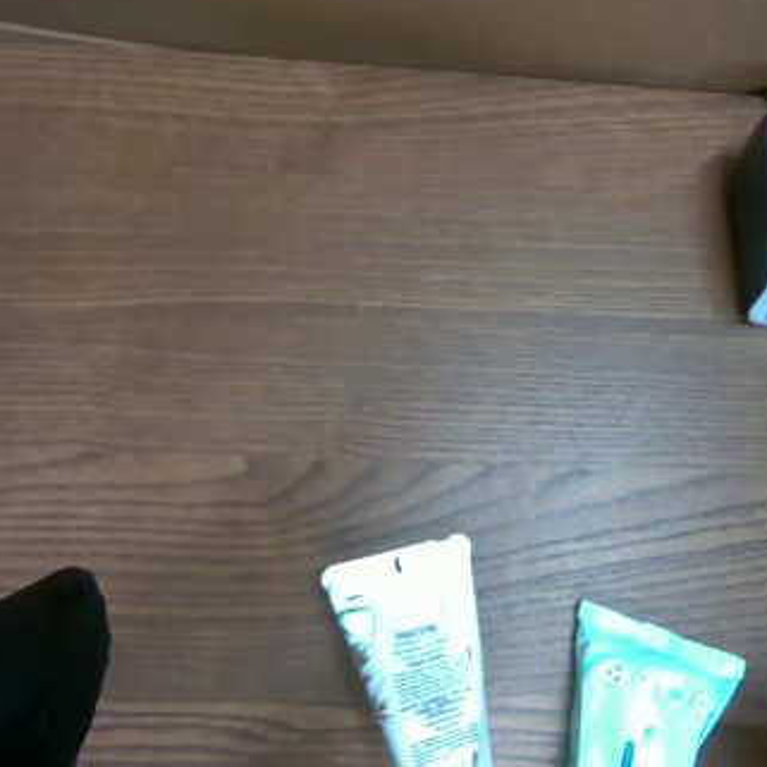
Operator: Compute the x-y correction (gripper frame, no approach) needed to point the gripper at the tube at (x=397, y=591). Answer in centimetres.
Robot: Left: 5.0 centimeters and down: 20.9 centimeters
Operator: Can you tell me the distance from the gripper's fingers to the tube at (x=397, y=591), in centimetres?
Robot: Roughly 30.7 centimeters
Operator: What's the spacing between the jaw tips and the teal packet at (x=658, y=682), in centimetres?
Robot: Roughly 33.3 centimeters
